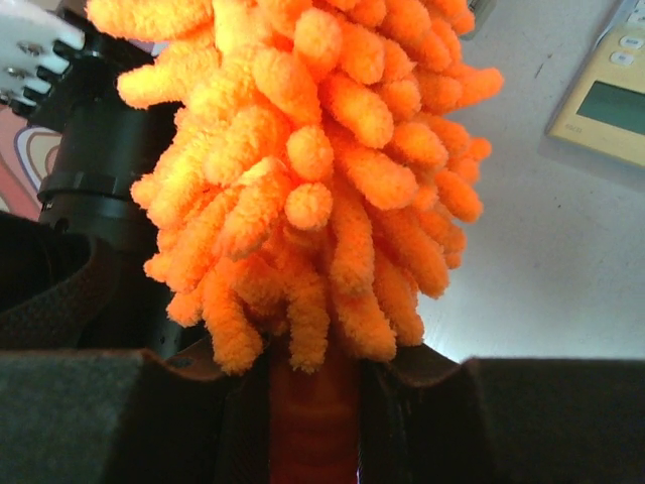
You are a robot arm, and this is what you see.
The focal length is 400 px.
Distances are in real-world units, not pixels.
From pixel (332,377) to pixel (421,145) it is 5.5 centimetres.
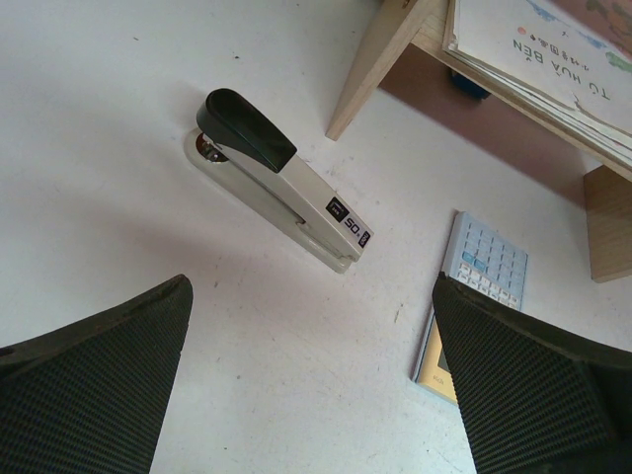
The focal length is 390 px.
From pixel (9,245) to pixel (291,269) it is 16.9 centimetres.
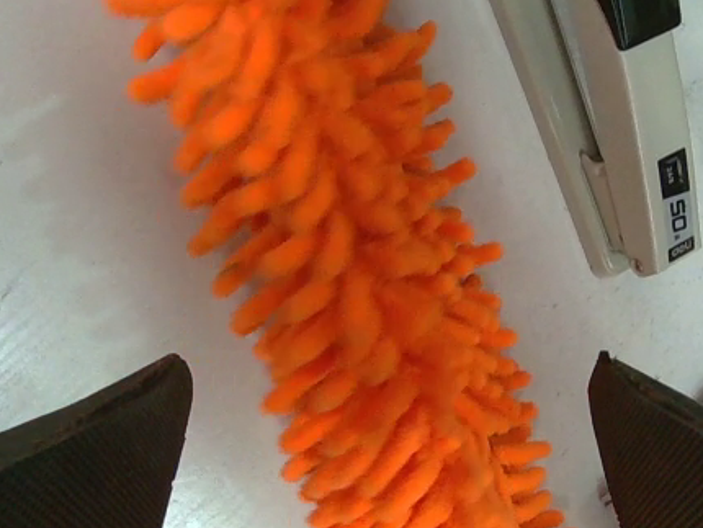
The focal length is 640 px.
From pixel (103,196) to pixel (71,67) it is 3.8 centimetres.
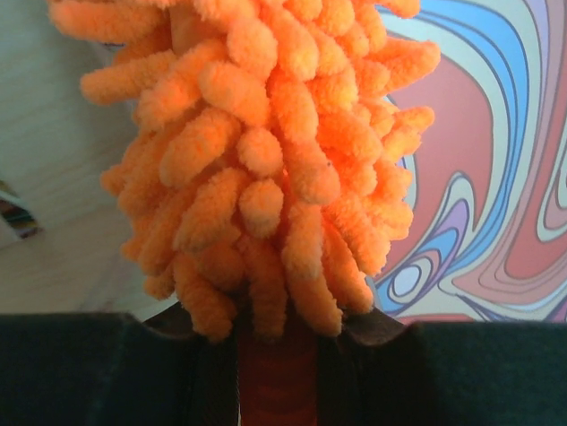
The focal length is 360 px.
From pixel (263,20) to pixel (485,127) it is 49.6 centimetres.
